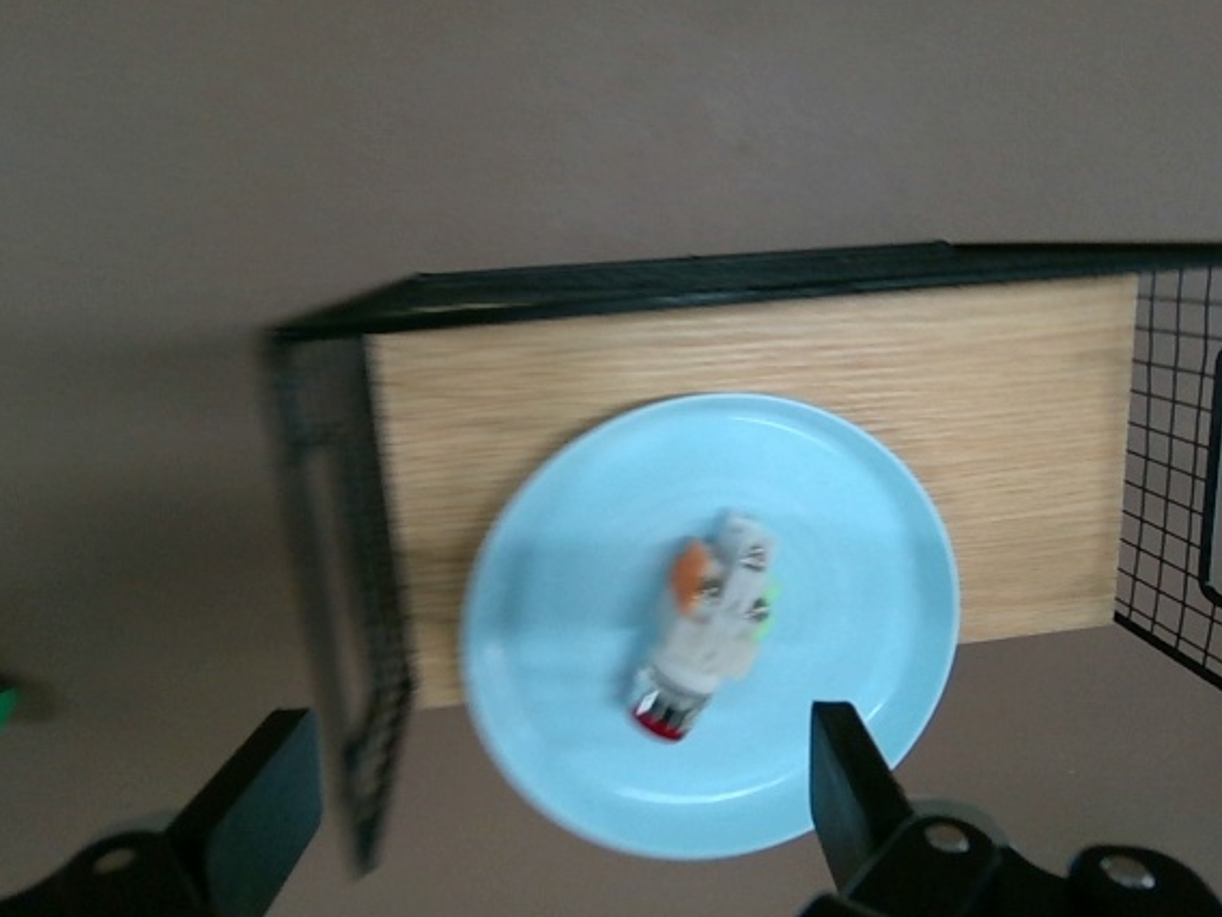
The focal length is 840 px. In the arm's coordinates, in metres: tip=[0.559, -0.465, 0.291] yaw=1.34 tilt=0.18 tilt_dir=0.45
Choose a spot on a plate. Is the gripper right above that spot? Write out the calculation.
Plate: at (569, 573)
Going straight down, the gripper lands at: (547, 498)
Gap right in the image ≈ 0.007 m
Gap up in the image ≈ -0.031 m
Image right, in the arm's axes = (cos(yaw), sin(yaw)) = (cos(1.34), sin(1.34)) = (0.229, 0.973)
Image up, in the arm's axes = (-sin(yaw), cos(yaw)) = (-0.973, 0.229)
Move = gap right × image right + gap up × image up = 0.007 × (0.229, 0.973) + (-0.031) × (-0.973, 0.229) = (0.032, 0.000) m
Target = tip + move = (0.559, -0.465) + (0.032, 0.000) = (0.591, -0.465) m
Distance to move = √(0.032² + 0.000²) = 0.032 m
Lined up (within 0.02 m)? 0.032 ≥ 0.02, so no
